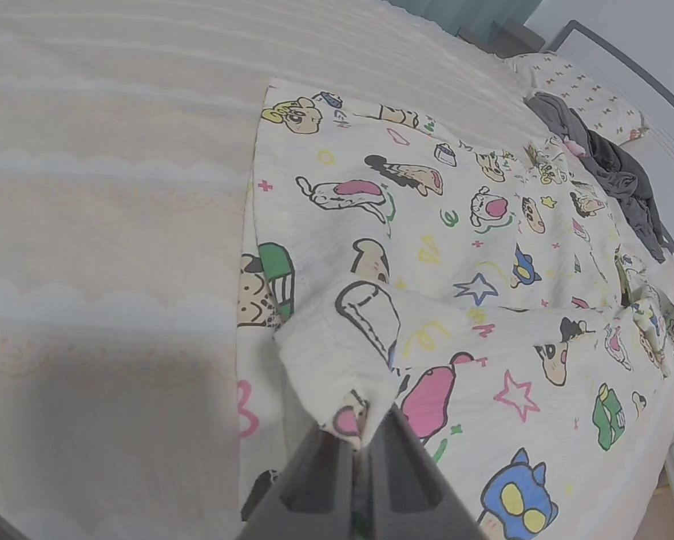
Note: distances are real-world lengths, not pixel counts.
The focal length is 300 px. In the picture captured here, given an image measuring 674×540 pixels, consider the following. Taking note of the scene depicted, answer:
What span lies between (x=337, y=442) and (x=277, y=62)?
0.304m

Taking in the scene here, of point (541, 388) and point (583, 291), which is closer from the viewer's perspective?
point (541, 388)

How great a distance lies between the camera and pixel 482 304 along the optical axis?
147 mm

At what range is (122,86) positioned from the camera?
15.6 centimetres

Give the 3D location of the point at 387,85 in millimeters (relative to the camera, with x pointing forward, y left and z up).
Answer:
(307, -57, 217)

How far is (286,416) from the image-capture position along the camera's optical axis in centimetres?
10.2

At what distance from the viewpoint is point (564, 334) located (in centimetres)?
15.1

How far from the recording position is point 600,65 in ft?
3.031

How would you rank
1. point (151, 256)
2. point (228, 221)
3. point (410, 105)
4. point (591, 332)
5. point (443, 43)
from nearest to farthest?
point (151, 256) → point (228, 221) → point (591, 332) → point (410, 105) → point (443, 43)

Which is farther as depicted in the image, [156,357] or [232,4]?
[232,4]

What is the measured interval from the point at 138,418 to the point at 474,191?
26.5cm

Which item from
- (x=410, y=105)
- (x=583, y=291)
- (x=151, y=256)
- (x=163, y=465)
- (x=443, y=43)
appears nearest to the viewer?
(x=163, y=465)

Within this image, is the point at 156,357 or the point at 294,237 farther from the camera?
the point at 294,237

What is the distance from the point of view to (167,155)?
14.3 centimetres

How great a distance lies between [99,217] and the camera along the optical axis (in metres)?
0.112

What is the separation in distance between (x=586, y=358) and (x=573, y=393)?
3.7cm

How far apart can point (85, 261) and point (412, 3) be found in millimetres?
1676

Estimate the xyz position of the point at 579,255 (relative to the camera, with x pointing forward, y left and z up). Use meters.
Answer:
(0.267, -0.267, 0.011)

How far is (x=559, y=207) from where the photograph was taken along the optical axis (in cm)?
29.1

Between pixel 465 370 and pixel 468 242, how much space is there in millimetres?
100

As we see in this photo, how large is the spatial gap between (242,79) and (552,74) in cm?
148.4

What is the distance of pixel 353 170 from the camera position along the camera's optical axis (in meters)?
0.181

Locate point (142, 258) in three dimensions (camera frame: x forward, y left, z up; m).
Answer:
(0.112, 0.081, 0.003)
